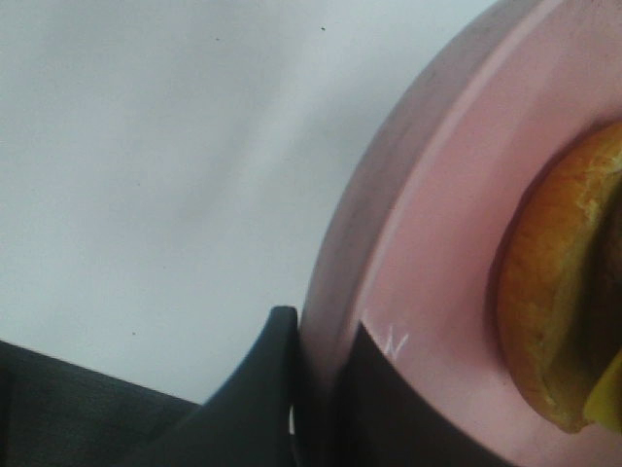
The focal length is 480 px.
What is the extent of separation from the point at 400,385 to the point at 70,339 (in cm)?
20.4

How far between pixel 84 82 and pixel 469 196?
18.2cm

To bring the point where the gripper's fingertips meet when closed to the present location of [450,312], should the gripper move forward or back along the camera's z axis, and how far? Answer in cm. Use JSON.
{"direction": "forward", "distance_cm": 2.1}

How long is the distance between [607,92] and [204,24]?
0.19 metres

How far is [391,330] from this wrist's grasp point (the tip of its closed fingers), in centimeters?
2.2

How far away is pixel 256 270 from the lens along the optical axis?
28.1 centimetres

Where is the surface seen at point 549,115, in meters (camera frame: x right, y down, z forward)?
(0.067, -0.028, 0.137)

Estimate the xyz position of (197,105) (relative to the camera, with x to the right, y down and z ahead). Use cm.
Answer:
(-5.9, -5.7, 25.2)

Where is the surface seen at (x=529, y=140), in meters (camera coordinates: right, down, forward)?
(0.061, -0.021, 0.137)

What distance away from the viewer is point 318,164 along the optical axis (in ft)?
0.96

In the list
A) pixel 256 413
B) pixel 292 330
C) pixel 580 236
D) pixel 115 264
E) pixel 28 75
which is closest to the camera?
pixel 256 413

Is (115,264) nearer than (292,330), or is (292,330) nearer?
(292,330)

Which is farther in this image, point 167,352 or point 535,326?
point 167,352

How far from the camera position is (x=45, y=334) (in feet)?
0.76

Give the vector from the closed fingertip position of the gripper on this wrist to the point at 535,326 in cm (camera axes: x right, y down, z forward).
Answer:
(6.4, 0.1, 2.0)

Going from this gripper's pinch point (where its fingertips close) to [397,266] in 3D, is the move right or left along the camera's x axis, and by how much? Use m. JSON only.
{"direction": "right", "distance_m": 0.022}

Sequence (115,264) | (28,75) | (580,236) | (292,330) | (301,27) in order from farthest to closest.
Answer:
(301,27) > (115,264) > (28,75) > (580,236) > (292,330)

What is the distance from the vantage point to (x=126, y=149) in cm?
23.8

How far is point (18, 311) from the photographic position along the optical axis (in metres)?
0.22

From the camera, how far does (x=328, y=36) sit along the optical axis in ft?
0.94

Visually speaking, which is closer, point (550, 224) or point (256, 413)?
point (256, 413)

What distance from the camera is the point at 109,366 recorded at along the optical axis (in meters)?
0.25

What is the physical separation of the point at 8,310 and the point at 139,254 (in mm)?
61

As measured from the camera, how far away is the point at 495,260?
149 millimetres

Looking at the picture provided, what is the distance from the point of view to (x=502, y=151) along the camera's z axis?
134mm

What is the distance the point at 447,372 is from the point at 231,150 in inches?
6.61
